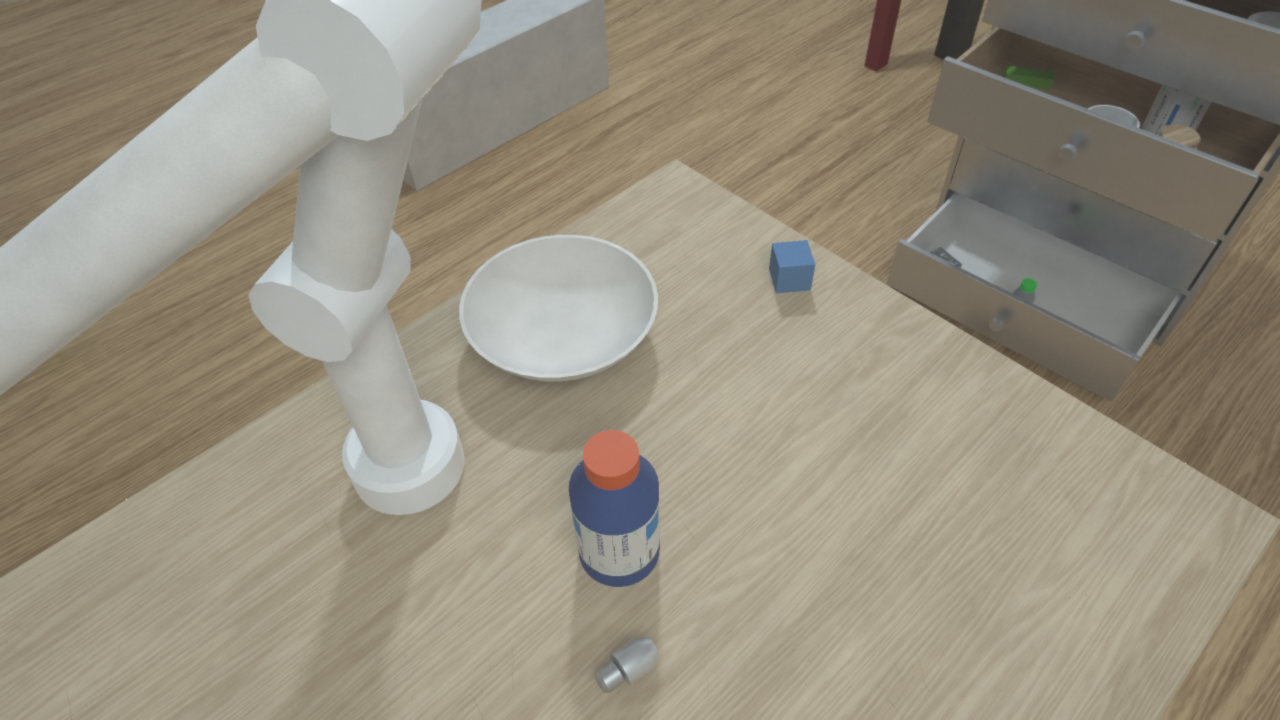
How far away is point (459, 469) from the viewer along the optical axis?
0.56 metres

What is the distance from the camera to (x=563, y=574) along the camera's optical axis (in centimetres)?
52.7

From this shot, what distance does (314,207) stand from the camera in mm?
370

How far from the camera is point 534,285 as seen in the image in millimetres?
677

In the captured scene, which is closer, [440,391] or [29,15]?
[440,391]

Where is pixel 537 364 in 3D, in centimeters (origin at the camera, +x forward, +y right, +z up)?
(63.2, -7.6, -0.3)

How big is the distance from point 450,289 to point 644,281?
4.471ft

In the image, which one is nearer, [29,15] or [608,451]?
[608,451]

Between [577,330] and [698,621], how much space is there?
0.24 m

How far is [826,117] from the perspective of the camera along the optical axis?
233.5 centimetres

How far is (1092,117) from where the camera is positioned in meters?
1.35

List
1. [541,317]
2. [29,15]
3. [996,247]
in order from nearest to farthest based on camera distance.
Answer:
[541,317] → [996,247] → [29,15]

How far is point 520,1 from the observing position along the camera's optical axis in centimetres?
222.1

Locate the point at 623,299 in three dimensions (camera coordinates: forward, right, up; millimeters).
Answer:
(661, -13, 47)

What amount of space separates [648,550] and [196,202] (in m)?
0.30

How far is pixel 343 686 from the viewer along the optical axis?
485 millimetres

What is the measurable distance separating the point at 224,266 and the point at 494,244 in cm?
63.0
